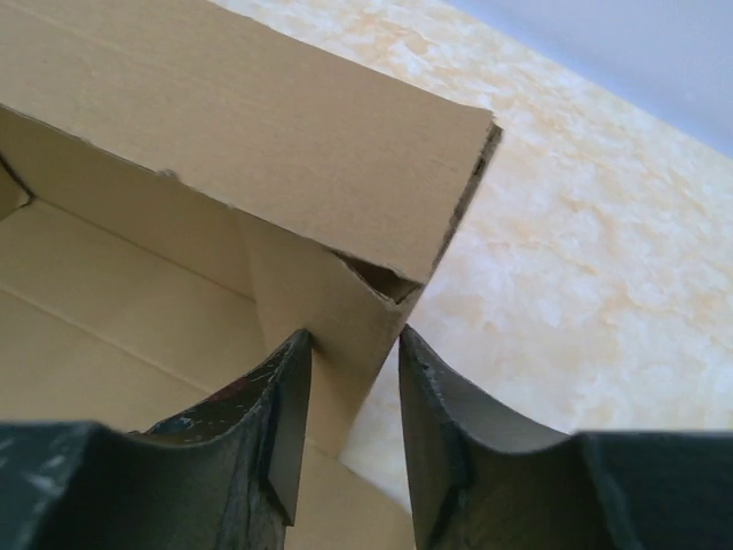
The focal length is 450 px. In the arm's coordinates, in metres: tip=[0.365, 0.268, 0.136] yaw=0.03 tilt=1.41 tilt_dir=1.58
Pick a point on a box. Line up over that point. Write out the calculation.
Box: at (220, 188)
Going straight down, the gripper lands at: (355, 339)
Offset right in the picture: about -0.038 m
Offset up in the picture: about 0.011 m
Picture right, in the arm's axes = (cos(yaw), sin(yaw)) = (cos(0.03), sin(0.03)) = (1.000, 0.030)
Picture up, in the arm's axes = (-sin(yaw), cos(yaw)) = (-0.030, 1.000)
Move = offset right * picture right + offset up * picture up = -0.038 * (1.000, 0.030) + 0.011 * (-0.030, 1.000) = (-0.038, 0.010) m
New position = tip + move = (0.365, 0.268) + (-0.038, 0.010) = (0.327, 0.278) m
Distance to move = sqrt((-0.038)^2 + 0.010^2) = 0.039 m
Lined up before the move (within 0.02 m)? 0.039 >= 0.02, so no
